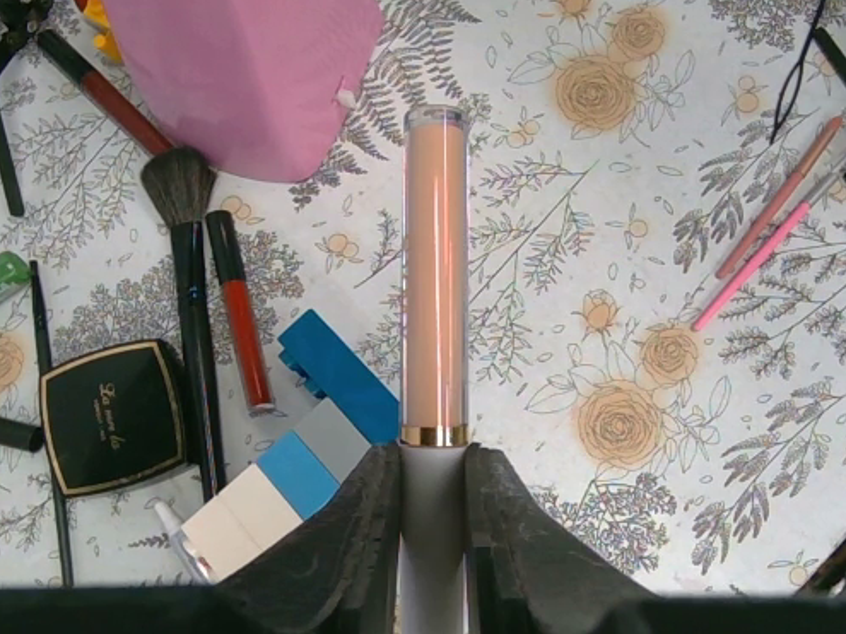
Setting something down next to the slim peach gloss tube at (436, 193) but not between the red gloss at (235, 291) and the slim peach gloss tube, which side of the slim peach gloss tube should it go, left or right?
Right.
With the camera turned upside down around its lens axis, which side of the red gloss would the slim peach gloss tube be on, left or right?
Left.
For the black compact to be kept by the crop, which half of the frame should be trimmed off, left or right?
Right.
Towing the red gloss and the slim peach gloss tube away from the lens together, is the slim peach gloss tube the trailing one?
Yes.
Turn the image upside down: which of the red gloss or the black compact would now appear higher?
The black compact.
